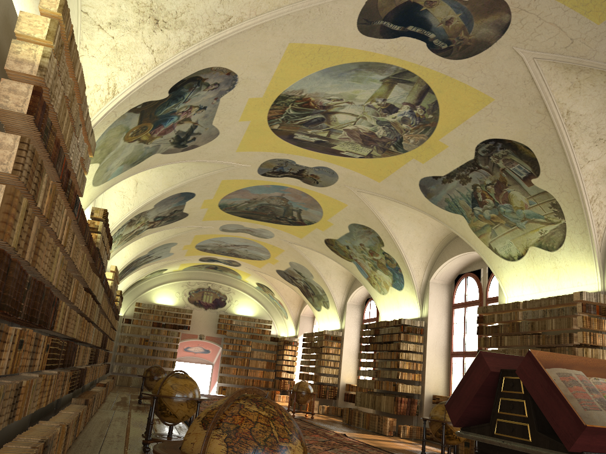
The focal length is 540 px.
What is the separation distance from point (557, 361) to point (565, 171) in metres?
7.82

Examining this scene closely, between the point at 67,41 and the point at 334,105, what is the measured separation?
7.34 meters

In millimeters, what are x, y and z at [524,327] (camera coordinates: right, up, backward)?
(5107, -2309, -12367)

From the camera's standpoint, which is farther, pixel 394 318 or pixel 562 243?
pixel 394 318

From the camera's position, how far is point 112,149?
1053cm

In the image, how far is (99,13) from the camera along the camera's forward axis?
26.6 ft

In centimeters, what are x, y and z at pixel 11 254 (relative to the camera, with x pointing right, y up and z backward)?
(-284, -27, -525)

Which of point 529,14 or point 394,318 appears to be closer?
point 529,14

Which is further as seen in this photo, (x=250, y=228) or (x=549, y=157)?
(x=250, y=228)

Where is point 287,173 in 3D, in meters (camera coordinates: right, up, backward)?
(-0.46, 1.64, -16.41)

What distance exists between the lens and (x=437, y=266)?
60.8 feet

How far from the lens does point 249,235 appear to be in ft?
80.0

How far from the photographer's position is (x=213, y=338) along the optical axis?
3360 centimetres

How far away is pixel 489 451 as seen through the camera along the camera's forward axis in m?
5.07

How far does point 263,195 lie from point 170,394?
10.0 m

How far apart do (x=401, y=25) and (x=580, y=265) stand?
684cm

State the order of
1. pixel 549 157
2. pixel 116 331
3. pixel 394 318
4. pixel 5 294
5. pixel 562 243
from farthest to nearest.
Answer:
pixel 116 331
pixel 394 318
pixel 562 243
pixel 549 157
pixel 5 294

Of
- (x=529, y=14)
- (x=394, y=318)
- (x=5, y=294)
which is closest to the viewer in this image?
(x=5, y=294)

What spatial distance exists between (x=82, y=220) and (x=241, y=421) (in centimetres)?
642

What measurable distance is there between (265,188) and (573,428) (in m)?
14.7

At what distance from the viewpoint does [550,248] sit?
12679mm

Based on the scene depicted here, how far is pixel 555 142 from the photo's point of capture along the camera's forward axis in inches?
424

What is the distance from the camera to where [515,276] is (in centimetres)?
1405
